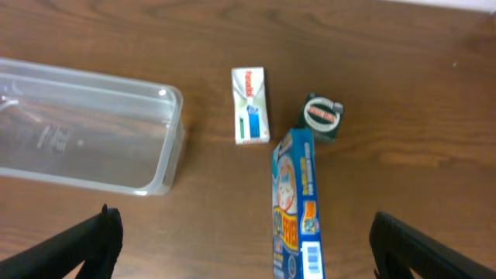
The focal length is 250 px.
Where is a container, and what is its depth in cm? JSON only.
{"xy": [91, 131], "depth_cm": 38.4}
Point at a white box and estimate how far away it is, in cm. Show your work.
Location: (252, 132)
Edges: (235, 106), (266, 104)
Apparent size = √((266 - 235)² + (106 - 104)²) = 31 px
Real size ≈ 4.7 cm
Distance = focal length × real size / apparent size = 250 × 4.7 / 31 = 37.9 cm
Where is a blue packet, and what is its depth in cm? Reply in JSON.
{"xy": [298, 260], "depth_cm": 24.7}
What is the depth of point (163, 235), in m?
0.341
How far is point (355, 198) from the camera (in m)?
0.370
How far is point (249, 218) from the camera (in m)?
0.354
